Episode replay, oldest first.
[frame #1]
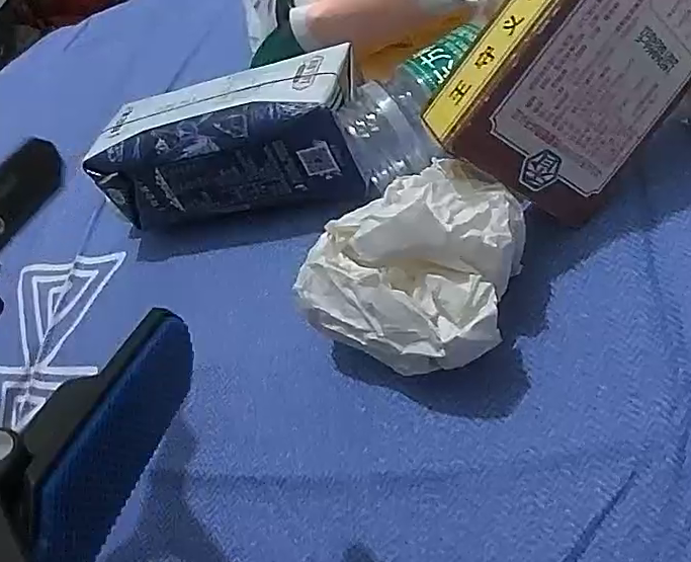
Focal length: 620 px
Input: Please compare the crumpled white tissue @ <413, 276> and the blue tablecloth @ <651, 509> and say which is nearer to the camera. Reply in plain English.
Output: Between the crumpled white tissue @ <413, 276> and the blue tablecloth @ <651, 509>, the one that comes first in depth is the blue tablecloth.
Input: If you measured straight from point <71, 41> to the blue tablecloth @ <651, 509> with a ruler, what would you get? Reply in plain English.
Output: Measured in 3D, the distance from point <71, 41> to the blue tablecloth @ <651, 509> is 66.6 centimeters.
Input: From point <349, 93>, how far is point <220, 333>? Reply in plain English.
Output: The estimated distance from point <220, 333> to point <349, 93> is 10.3 centimeters.
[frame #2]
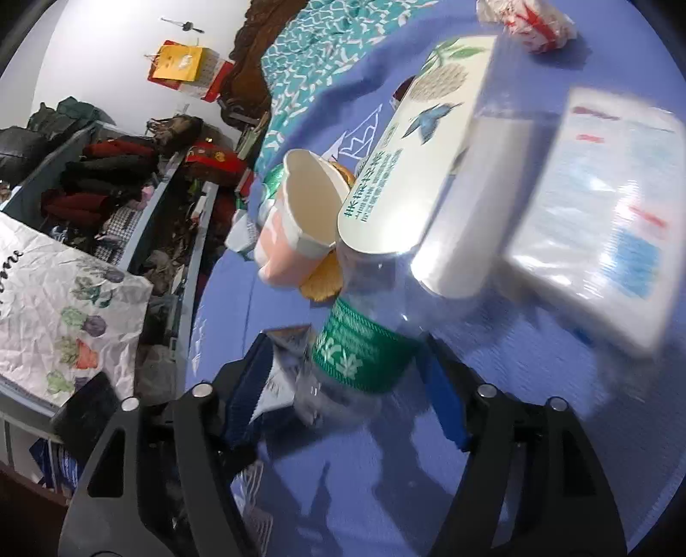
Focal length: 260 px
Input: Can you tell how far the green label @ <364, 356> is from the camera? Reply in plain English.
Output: In this image, the depth of the green label @ <364, 356> is roughly 9.6 centimeters.
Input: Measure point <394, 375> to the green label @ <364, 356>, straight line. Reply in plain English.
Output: The direct distance between point <394, 375> and the green label @ <364, 356> works out to 1.8 centimeters.
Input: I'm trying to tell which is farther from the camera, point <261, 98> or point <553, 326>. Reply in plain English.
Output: For point <261, 98> versus point <553, 326>, the deeper object is point <261, 98>.
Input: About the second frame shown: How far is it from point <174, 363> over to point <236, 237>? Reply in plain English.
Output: Point <174, 363> and point <236, 237> sit about 90.7 centimeters from each other.
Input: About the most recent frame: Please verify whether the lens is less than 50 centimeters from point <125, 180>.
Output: No
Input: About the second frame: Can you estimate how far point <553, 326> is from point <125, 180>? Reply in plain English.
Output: Measured point to point, point <125, 180> and point <553, 326> are 189.3 centimeters apart.
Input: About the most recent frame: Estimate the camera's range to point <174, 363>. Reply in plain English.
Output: The picture puts point <174, 363> at a depth of 82.6 centimeters.
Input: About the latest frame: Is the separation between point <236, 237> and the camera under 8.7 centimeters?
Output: No
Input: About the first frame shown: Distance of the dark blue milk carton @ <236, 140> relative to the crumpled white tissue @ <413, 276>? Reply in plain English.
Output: Between the crumpled white tissue @ <413, 276> and the dark blue milk carton @ <236, 140>, the distance is 9.9 centimeters.
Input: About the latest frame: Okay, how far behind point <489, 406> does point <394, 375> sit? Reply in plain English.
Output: The front-to-back separation from point <489, 406> back to point <394, 375> is 3.9 centimeters.
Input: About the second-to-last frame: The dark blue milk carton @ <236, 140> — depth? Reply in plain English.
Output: The distance from the camera to the dark blue milk carton @ <236, 140> comes out to 22.6 centimeters.
